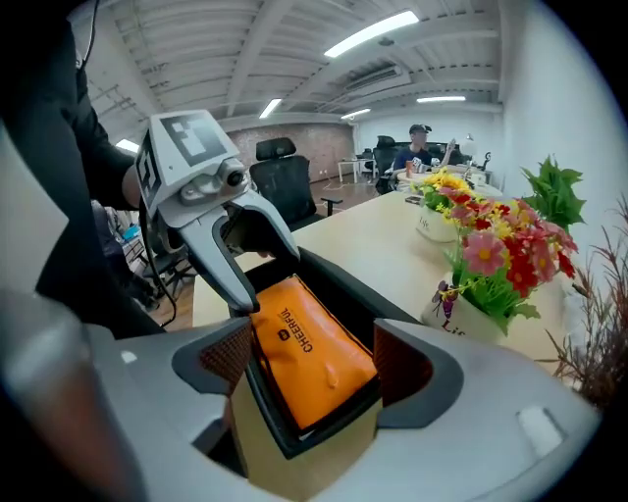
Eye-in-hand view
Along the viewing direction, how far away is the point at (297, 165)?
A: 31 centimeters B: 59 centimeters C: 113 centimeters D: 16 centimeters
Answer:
C
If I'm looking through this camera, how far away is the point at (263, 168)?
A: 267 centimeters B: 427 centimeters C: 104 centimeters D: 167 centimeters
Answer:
C
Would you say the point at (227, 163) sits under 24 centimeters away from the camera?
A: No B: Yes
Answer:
B
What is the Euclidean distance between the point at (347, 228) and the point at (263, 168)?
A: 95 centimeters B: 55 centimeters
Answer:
A
